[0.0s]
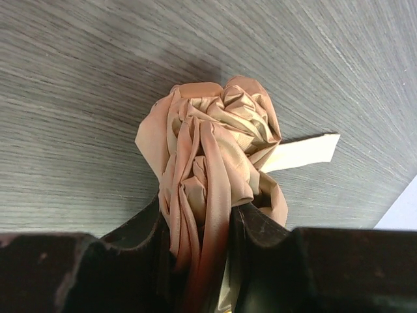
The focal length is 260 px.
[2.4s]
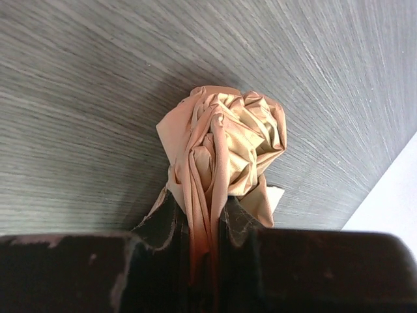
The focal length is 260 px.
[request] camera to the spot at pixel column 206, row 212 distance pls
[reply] around 10.5 centimetres
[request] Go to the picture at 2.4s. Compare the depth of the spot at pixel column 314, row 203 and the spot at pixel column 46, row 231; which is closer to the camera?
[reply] the spot at pixel column 46, row 231
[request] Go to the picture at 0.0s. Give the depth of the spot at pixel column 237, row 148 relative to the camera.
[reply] around 10.3 centimetres
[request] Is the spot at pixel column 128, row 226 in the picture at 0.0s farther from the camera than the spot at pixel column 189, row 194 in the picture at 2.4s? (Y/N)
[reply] N
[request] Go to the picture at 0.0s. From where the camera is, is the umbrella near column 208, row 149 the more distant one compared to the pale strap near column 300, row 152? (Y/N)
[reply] N
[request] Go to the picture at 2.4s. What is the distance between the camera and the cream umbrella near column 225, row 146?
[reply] around 11.1 centimetres
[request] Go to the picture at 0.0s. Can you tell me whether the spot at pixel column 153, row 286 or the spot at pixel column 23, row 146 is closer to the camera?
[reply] the spot at pixel column 153, row 286
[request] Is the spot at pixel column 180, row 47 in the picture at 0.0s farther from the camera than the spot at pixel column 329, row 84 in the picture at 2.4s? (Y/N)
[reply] N
